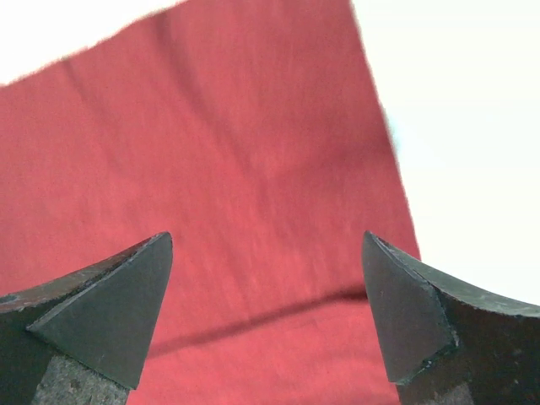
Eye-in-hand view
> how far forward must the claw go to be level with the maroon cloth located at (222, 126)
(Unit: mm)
97 mm
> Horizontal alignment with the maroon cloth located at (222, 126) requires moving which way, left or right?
Left
